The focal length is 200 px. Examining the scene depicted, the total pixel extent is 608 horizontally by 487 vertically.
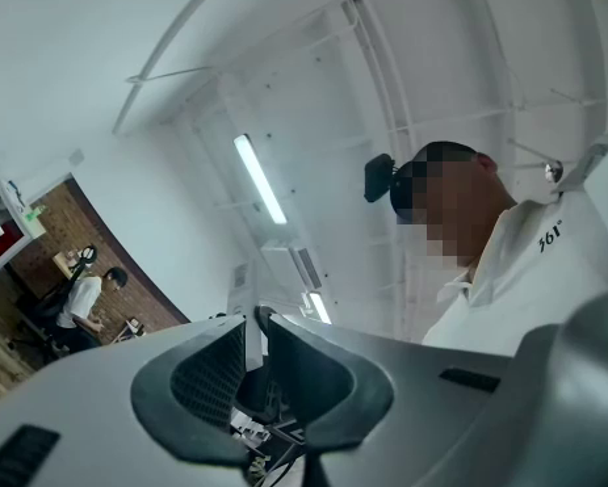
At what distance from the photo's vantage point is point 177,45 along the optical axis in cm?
78.0

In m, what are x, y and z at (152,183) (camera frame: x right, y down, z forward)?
(-2.145, -0.839, 2.228)

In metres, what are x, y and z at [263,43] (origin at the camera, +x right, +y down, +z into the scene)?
(-0.317, -2.100, 1.456)

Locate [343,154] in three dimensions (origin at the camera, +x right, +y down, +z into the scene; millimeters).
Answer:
(494, -1033, 2220)

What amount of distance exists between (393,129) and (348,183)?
0.83m

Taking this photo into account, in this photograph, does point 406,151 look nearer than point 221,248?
Yes

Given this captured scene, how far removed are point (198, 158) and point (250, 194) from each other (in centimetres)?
103.5

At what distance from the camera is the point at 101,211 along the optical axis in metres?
1.68

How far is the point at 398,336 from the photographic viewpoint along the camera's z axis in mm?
4341

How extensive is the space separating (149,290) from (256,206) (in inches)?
82.44

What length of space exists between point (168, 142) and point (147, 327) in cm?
300.2

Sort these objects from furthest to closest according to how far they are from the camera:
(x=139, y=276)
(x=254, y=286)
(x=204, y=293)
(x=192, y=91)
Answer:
(x=204, y=293) > (x=139, y=276) > (x=192, y=91) > (x=254, y=286)

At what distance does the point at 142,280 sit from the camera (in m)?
2.30

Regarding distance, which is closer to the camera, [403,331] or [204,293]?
[204,293]

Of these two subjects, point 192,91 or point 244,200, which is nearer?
point 192,91

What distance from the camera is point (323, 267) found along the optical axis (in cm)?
368.7

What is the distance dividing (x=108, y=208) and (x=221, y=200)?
1762 millimetres

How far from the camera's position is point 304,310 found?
372.6 centimetres

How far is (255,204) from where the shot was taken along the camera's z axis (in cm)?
253.1

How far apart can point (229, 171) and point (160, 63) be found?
190.6cm

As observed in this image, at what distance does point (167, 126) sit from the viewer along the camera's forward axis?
2268 mm

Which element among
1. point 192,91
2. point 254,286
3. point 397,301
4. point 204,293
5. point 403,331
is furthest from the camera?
point 403,331

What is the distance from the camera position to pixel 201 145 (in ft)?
8.07
